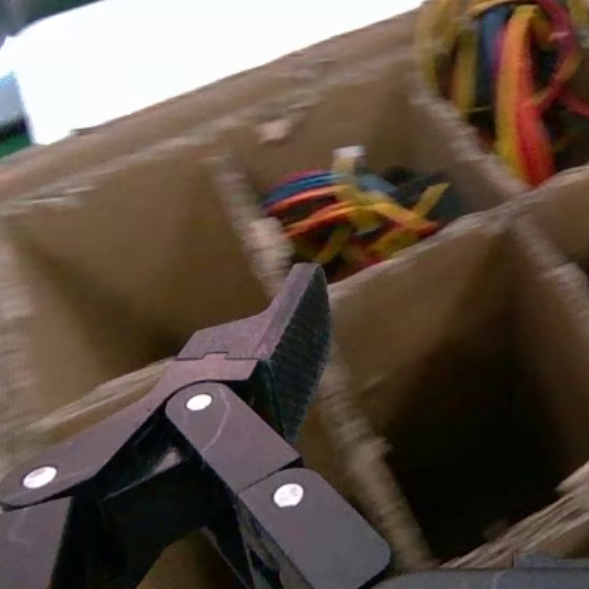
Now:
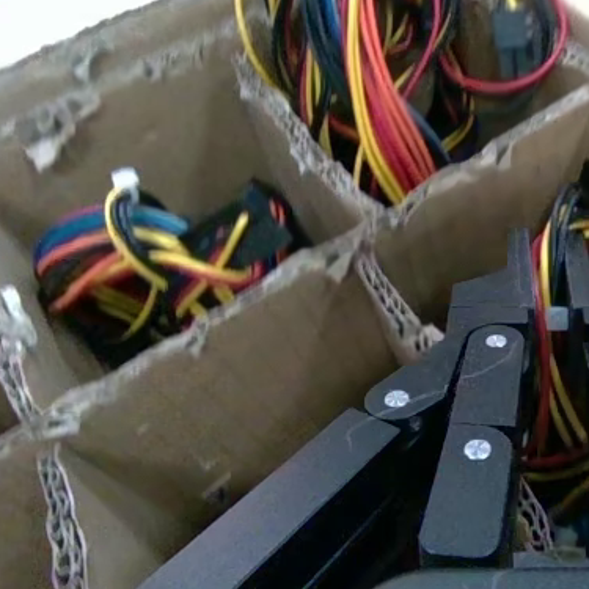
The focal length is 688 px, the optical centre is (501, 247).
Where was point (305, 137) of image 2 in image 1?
[469, 136]
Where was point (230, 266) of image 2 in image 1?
[427, 218]
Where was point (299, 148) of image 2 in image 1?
[461, 143]
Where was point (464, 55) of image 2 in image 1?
[575, 88]
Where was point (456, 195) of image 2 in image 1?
[576, 187]
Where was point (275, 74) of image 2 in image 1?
[436, 89]
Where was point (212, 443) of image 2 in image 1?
[387, 344]
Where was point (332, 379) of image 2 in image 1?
[468, 311]
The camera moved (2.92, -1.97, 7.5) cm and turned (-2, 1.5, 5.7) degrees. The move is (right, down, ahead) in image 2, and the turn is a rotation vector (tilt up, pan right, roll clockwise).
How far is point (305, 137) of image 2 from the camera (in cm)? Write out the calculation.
Match in image 1: (469, 136)
Lens distortion: small
Without the rotation = (469, 136) rotated by (2, -1.5, -5.7) degrees = (439, 116)
Parallax in x = 439 − 305 = 134 px
Pixels from centre = 439 − 501 = -62 px
Depth = (focal length × move right − pixels from centre × move ahead) ÷ parallax = (688 × 2.92 − (-62) × 7.5) ÷ 134 = (2008.96 − (-465)) ÷ 134 = 2473.96 ÷ 134 = 18.5 cm
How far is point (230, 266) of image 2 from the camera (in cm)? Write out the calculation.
Match in image 1: (427, 218)
Lens distortion: small
Without the rotation = (427, 218) rotated by (2, -1.5, -5.7) degrees = (405, 202)
Parallax in x = 405 − 230 = 175 px
Pixels from centre = 405 − 501 = -96 px
Depth = (focal length × move right − pixels from centre × move ahead) ÷ parallax = (688 × 2.92 − (-96) × 7.5) ÷ 175 = (2008.96 − (-720)) ÷ 175 = 2728.96 ÷ 175 = 15.6 cm
